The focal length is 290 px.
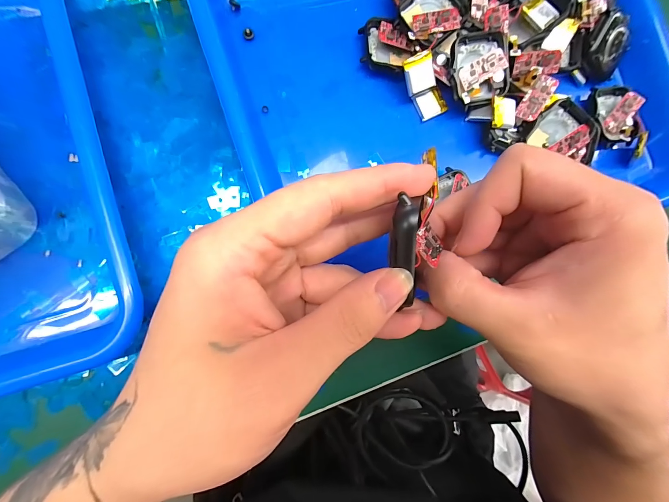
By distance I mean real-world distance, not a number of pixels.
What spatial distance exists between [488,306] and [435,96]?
165 mm

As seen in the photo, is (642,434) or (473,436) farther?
(473,436)

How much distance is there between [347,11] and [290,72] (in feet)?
0.211

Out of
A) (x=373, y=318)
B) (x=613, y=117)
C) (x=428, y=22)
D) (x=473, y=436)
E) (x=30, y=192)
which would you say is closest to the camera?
(x=373, y=318)

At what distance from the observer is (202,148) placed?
19.3cm

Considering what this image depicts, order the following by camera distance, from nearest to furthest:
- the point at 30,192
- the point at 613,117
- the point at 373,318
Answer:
the point at 373,318 < the point at 30,192 < the point at 613,117

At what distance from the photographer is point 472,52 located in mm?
201

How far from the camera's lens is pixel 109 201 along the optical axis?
16.1cm

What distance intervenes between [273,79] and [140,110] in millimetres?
89

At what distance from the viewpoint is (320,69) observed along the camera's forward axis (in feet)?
0.677

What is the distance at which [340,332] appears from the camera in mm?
94

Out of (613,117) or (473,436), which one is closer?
(613,117)

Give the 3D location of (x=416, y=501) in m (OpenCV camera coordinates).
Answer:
(0.067, 0.203, 0.235)

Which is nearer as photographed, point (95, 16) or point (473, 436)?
point (95, 16)

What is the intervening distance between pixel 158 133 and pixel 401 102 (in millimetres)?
167

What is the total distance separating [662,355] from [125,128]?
29.1 cm

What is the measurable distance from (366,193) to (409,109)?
0.465ft

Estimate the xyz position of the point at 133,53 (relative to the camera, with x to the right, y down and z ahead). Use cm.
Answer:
(-13.3, -13.1, 19.3)

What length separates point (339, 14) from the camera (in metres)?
0.210

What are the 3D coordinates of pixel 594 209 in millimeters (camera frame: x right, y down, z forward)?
(91, -14, 101)

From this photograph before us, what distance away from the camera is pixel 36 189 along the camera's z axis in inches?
6.84

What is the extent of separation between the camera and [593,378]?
4.24 inches

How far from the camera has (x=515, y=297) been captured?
0.371 ft
